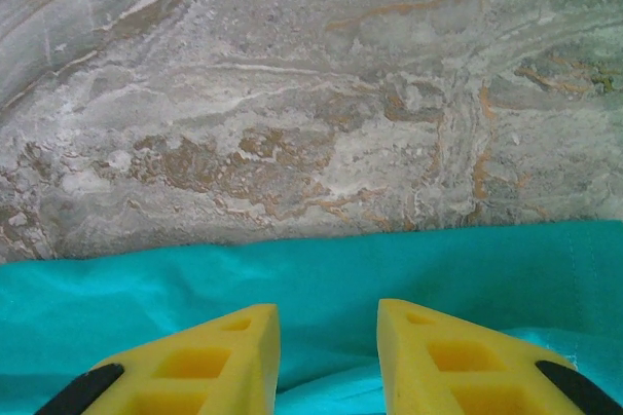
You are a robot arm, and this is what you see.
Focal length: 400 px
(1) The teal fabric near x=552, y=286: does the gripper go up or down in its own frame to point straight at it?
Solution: In the gripper frame, pointing straight at the teal fabric near x=552, y=286 requires the gripper to move down.
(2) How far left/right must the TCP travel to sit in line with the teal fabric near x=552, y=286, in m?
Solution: For the teal fabric near x=552, y=286: 0.085 metres to the right.
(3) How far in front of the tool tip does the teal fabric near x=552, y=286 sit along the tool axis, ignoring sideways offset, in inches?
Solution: Around 1.8 inches to go.
